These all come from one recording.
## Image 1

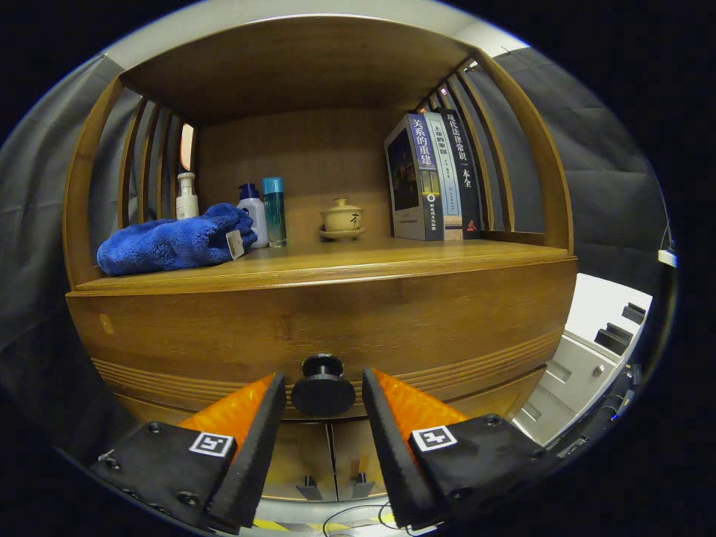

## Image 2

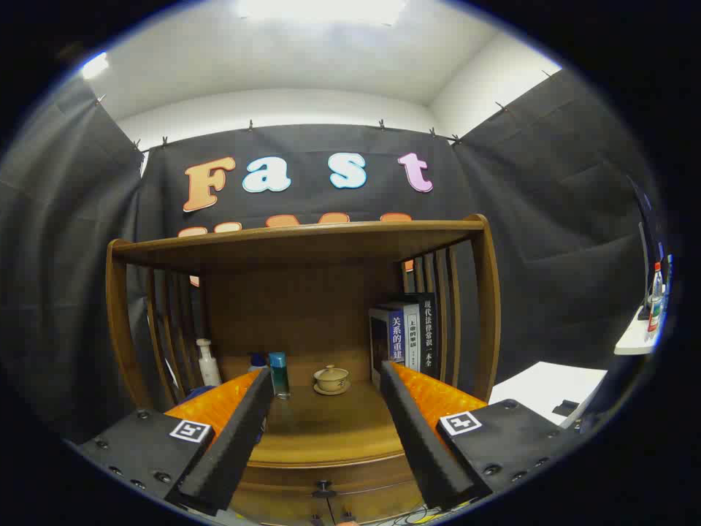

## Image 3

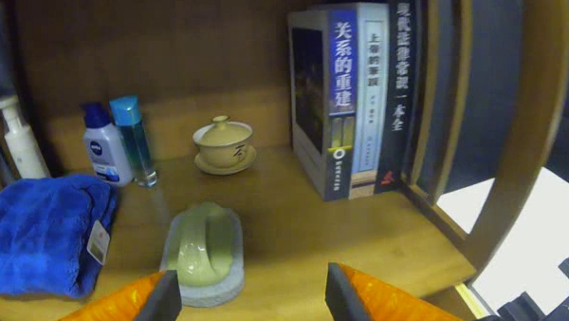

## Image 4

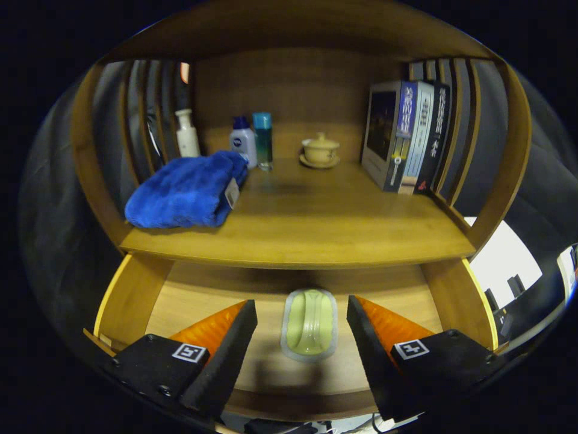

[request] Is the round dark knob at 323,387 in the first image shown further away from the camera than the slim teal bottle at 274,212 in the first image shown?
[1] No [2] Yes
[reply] 1
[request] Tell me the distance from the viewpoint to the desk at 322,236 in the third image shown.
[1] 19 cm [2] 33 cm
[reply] 2
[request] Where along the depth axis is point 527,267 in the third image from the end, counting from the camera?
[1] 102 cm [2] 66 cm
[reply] 1
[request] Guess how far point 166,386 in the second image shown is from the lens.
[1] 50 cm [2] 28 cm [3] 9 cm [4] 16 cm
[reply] 2
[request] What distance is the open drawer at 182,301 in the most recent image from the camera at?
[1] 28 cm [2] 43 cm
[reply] 1
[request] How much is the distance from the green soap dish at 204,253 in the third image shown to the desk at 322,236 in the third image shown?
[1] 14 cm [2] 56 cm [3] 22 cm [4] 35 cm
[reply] 1
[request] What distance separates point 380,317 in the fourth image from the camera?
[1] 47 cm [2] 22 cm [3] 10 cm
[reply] 3
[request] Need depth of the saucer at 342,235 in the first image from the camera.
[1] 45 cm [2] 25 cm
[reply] 1
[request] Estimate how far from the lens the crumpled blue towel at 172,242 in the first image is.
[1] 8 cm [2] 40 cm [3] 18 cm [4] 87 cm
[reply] 3
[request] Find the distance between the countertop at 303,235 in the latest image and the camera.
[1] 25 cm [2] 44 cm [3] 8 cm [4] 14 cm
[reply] 1
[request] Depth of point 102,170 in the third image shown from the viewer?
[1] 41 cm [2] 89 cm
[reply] 1
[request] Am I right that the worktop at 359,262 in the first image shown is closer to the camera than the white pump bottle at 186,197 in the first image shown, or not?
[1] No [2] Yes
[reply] 2
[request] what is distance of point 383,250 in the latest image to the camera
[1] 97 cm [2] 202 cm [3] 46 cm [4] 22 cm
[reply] 4
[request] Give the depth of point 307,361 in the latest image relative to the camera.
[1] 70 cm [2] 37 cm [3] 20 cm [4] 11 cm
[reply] 3
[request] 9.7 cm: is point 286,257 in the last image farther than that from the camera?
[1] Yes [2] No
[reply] 1
